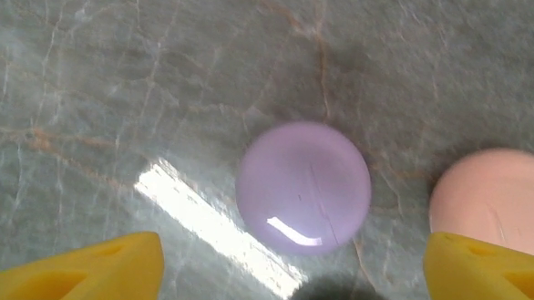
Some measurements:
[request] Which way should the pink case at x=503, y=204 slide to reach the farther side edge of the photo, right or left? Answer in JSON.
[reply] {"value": "left"}
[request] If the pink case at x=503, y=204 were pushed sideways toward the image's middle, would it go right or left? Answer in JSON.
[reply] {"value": "left"}
